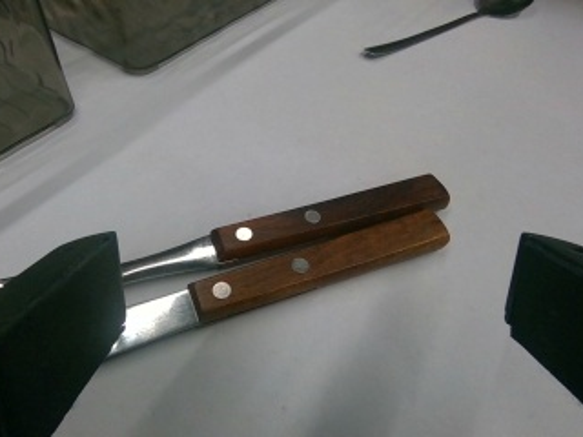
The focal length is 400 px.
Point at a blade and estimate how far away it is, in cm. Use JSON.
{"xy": [164, 315], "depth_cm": 12.5}
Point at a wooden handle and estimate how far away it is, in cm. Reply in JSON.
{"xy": [288, 275], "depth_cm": 13.4}
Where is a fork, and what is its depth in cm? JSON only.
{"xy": [243, 241], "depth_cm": 13.9}
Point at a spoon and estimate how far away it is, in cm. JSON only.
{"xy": [387, 50], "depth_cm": 24.9}
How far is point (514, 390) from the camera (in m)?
0.129
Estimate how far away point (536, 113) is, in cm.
22.9
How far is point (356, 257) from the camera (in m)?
0.141
